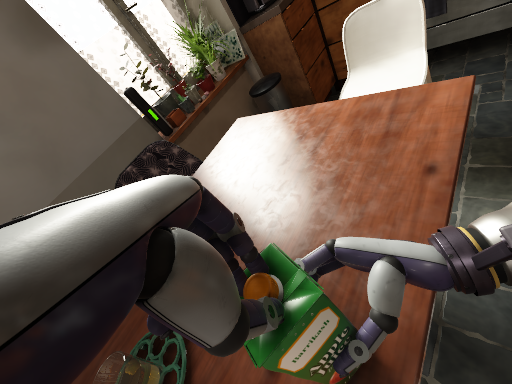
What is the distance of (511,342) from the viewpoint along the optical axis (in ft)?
2.32

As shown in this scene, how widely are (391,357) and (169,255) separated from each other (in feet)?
1.12

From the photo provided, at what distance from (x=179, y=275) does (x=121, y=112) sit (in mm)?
1504

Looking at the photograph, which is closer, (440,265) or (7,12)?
(440,265)

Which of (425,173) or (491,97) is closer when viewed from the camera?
(425,173)

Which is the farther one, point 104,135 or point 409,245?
point 104,135

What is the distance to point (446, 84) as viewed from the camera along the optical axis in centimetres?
51.5

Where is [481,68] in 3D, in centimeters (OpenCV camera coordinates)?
(146.9, -80.5, 144.6)

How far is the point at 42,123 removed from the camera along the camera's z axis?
1.06 meters

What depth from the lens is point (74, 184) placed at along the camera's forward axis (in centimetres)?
116.6

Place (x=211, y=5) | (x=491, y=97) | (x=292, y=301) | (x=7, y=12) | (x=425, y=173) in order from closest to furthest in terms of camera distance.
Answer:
(x=292, y=301), (x=425, y=173), (x=7, y=12), (x=491, y=97), (x=211, y=5)

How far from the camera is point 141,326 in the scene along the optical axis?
0.53m

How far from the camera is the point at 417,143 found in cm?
45.6

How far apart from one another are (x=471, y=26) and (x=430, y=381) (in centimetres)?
194.1

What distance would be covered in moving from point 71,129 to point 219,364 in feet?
4.30

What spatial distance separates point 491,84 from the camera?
1333mm

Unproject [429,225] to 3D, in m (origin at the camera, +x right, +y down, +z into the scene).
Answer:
(0.275, 0.053, 0.351)

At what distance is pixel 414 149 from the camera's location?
451 mm

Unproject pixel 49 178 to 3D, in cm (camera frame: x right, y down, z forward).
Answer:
(-101.9, -6.7, 109.5)

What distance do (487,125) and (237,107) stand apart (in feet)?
5.25

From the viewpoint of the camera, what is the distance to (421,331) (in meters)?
0.28

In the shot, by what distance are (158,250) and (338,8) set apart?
7.183 feet

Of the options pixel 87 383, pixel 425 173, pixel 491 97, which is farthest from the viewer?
pixel 491 97
